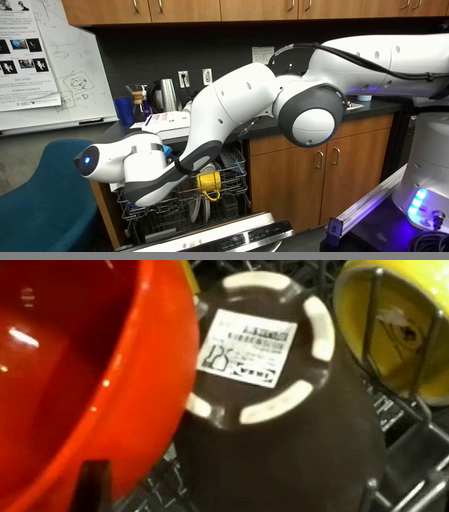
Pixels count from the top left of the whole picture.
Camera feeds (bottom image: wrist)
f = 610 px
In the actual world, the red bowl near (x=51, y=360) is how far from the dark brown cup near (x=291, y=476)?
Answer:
Around 12 cm.
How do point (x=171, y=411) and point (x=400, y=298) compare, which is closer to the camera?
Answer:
Point (x=171, y=411).
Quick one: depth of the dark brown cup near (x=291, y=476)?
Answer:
Around 22 cm.
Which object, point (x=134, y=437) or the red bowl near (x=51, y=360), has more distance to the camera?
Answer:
The red bowl near (x=51, y=360).
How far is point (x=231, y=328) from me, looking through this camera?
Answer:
Around 23 cm.
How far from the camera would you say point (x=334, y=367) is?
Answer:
Around 21 cm.
